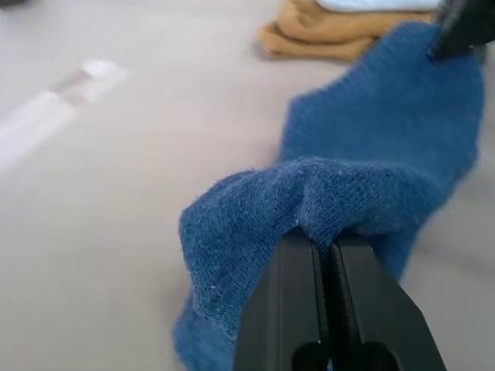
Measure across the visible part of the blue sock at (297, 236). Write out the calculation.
True span ≈ 17.5 cm
Edge pixels: (179, 357), (474, 58)
Span in pixels = √((474 - 179)² + (357 - 58)²) = 420 px
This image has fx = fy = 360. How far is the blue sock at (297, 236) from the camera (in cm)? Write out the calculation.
Depth = focal length × true span / span in pixels = 360 × 17.5 / 420 = 15.0 cm
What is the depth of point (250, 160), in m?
0.20
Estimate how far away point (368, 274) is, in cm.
7.2
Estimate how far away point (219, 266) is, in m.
0.11
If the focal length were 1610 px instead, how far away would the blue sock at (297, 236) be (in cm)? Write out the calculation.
Depth = focal length × true span / span in pixels = 1610 × 17.5 / 420 = 67.1 cm
